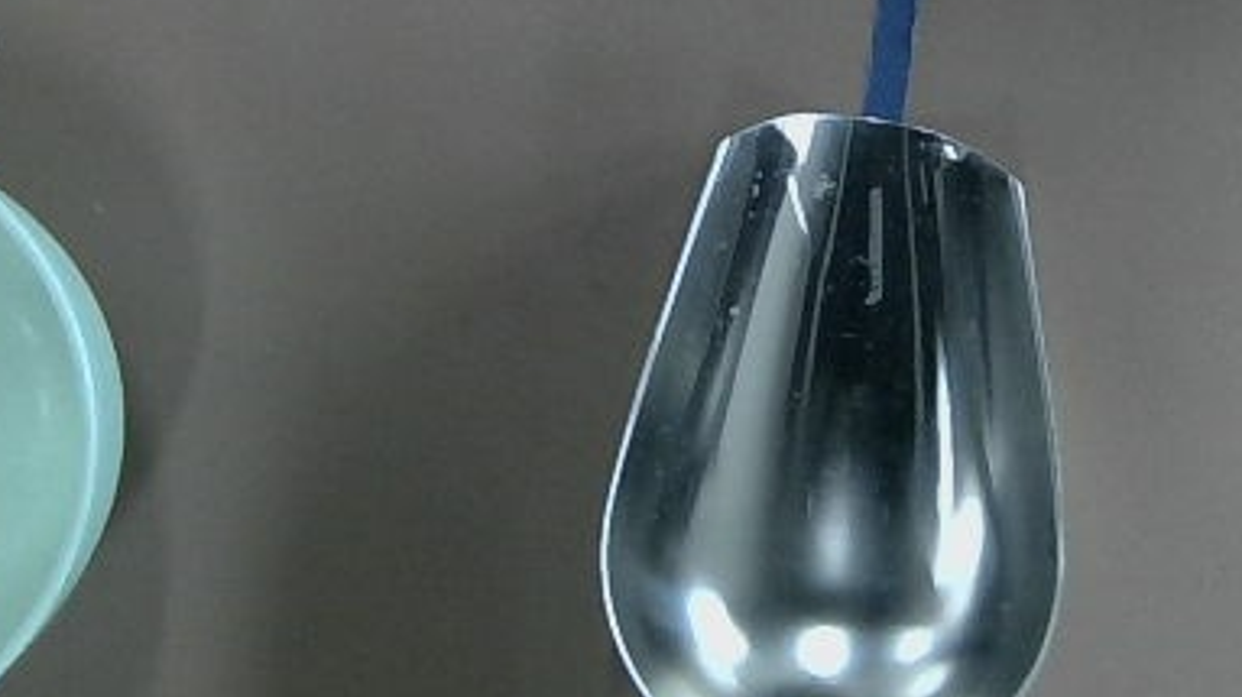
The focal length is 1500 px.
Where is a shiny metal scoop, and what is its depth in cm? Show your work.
Location: (831, 520)
Opposite edges: (608, 510), (1055, 510)
Size in the image = 1055 - 608 = 447 px
Actual size: about 9.8 cm
Distance from the camera = focal length * actual size / size in the image = 1500 * 9.8 / 447 = 32.9 cm
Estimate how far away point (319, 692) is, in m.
0.357
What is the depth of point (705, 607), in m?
0.322
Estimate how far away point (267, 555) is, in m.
0.360
